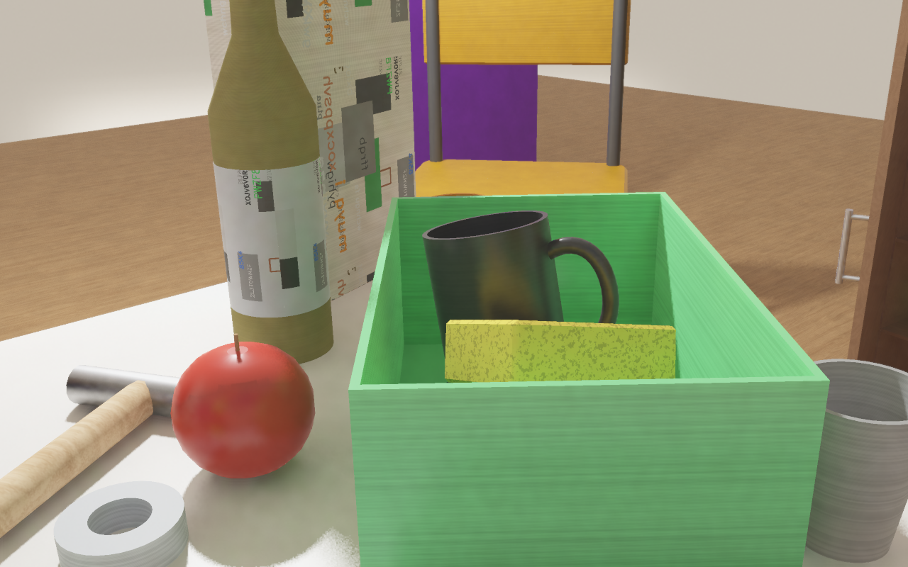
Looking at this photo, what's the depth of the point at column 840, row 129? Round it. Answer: 442 centimetres
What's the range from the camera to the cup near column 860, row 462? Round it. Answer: 41 centimetres
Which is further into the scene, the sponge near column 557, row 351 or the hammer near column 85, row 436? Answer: the hammer
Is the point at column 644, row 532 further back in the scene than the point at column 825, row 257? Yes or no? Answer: no
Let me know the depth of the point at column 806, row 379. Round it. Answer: 37 centimetres
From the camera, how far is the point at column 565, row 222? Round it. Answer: 65 centimetres
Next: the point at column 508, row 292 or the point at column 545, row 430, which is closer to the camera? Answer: the point at column 545, row 430
